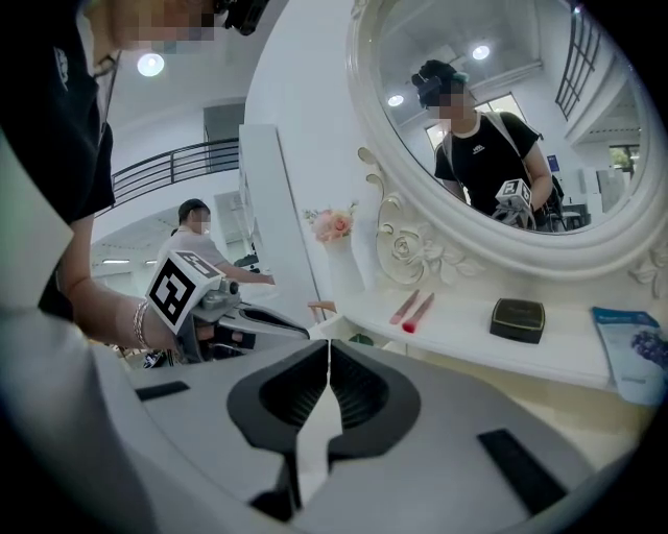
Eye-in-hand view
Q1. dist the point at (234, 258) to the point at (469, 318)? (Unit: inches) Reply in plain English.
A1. The distance of the point at (234, 258) from the point at (469, 318) is about 137.7 inches.

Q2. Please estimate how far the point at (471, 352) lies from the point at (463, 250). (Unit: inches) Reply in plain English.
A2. As the crow flies, the point at (471, 352) to the point at (463, 250) is 5.9 inches.

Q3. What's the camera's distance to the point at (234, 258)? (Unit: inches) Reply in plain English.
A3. Relative to the camera, the point at (234, 258) sits at a depth of 113.9 inches.

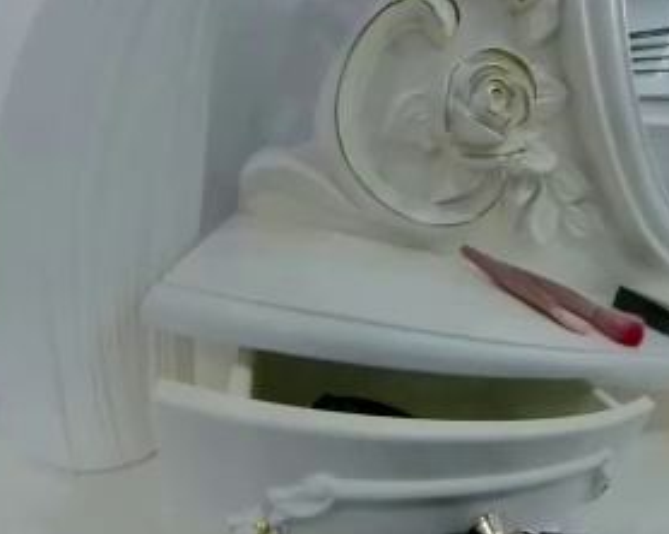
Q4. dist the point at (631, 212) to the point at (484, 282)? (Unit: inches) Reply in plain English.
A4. The distance of the point at (631, 212) from the point at (484, 282) is about 6.4 inches.

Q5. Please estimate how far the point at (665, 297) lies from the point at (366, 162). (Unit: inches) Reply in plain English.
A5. As the crow flies, the point at (665, 297) to the point at (366, 162) is 12.5 inches.

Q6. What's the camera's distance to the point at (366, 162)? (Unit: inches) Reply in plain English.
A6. Relative to the camera, the point at (366, 162) sits at a depth of 8.3 inches.

